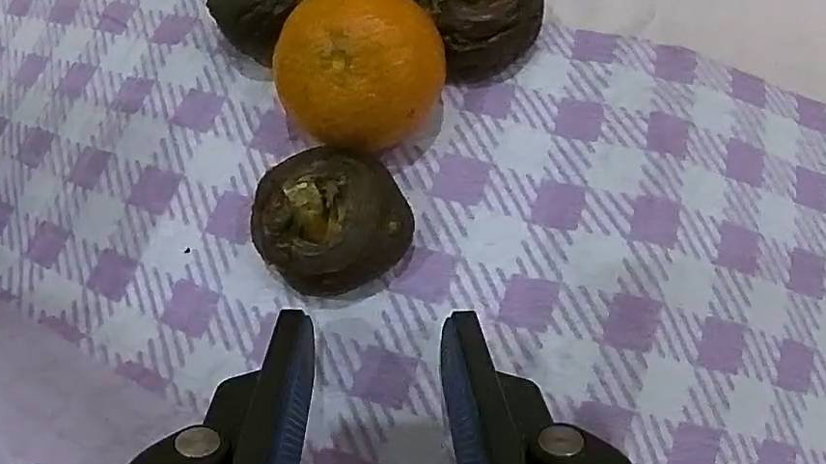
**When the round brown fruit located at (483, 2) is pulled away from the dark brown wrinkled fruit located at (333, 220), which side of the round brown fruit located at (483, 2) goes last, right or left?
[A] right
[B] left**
[B]

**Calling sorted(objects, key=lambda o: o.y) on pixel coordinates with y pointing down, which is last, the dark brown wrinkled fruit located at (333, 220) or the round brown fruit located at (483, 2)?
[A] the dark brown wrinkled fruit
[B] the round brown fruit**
[A]

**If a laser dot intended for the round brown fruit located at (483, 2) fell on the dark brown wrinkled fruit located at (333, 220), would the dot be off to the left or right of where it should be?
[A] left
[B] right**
[A]

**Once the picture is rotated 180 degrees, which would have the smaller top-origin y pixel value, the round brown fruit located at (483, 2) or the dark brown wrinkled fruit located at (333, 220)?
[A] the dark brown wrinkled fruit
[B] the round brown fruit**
[A]

